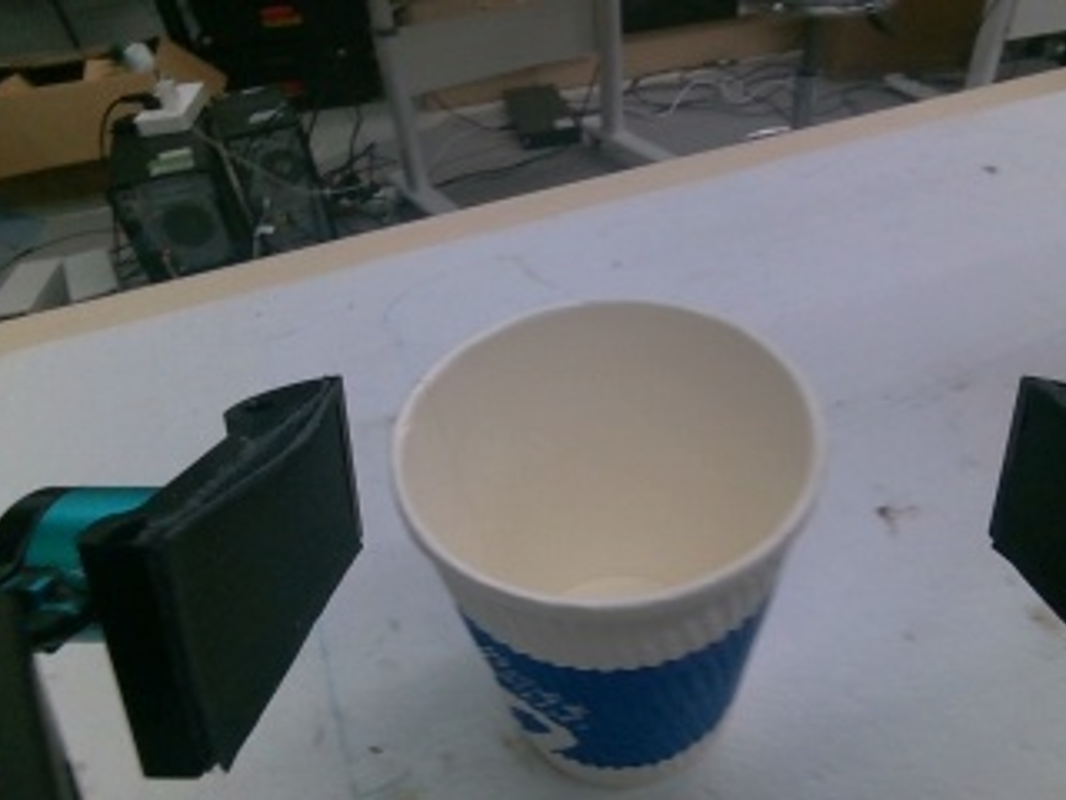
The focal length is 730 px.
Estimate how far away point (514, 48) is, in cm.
182.5
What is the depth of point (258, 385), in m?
0.300
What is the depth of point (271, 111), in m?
1.538
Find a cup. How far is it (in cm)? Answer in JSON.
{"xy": [611, 535], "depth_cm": 19.7}
